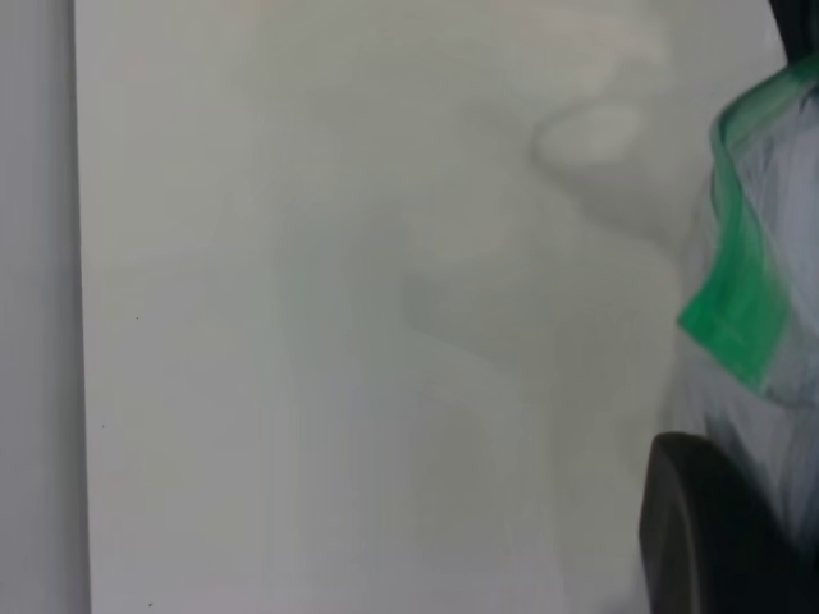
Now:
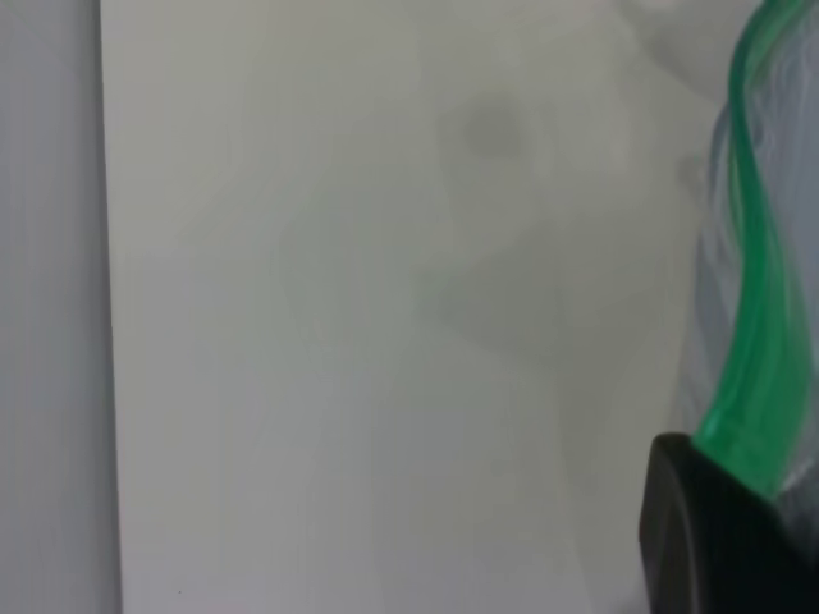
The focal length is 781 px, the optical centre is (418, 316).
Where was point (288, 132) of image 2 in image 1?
[265, 128]
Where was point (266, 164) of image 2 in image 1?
[243, 160]
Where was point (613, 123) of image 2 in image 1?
[596, 120]
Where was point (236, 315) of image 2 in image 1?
[211, 315]
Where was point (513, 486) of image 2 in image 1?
[494, 491]
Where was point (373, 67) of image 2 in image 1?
[352, 61]
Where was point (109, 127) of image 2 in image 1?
[81, 122]
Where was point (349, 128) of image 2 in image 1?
[328, 124]
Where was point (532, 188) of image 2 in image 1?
[515, 186]
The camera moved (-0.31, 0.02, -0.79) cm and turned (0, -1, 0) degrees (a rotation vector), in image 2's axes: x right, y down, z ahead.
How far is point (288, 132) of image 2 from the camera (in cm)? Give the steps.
Match in image 1: (265, 128)
Lens distortion: small
Without the rotation = (265, 128) rotated by (0, 1, 0) degrees = (279, 129)
Disparity in x = 279 − 288 = -9 px, too small to triangulate
Depth by eye ≈ 39.8 cm
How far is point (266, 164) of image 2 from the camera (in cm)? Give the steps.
Match in image 1: (243, 160)
Lens distortion: small
Without the rotation = (243, 160) rotated by (0, 1, 0) degrees = (257, 161)
Disparity in x = 257 − 266 = -9 px, too small to triangulate
Depth by eye ≈ 39.5 cm
